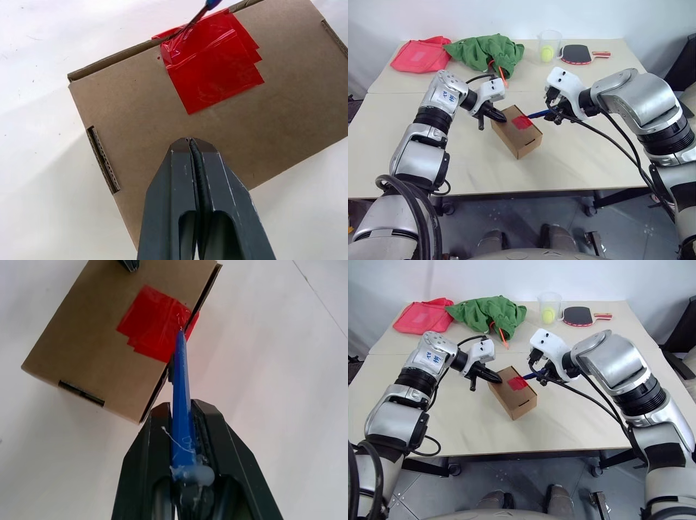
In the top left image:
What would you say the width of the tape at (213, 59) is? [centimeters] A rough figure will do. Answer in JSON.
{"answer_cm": 5}
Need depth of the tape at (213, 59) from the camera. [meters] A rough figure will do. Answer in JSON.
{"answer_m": 0.11}
